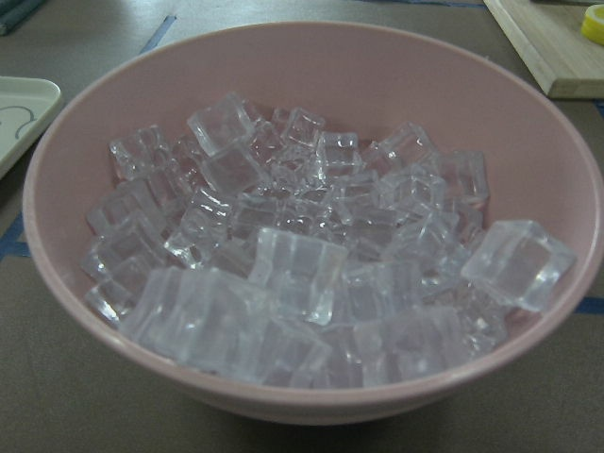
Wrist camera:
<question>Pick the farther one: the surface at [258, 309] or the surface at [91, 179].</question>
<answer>That would be the surface at [91, 179].</answer>
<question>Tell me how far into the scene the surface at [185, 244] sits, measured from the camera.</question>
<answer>Looks like 0.171 m.</answer>
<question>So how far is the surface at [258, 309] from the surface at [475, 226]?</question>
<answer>0.109 m</answer>
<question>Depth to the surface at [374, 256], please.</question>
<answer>It's 0.176 m away.</answer>
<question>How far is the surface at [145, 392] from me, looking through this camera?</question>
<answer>I'd estimate 0.194 m.</answer>
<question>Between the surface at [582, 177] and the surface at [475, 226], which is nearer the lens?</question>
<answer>Closer: the surface at [582, 177]</answer>
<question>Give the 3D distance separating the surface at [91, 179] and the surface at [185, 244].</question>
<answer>Approximately 0.045 m.</answer>
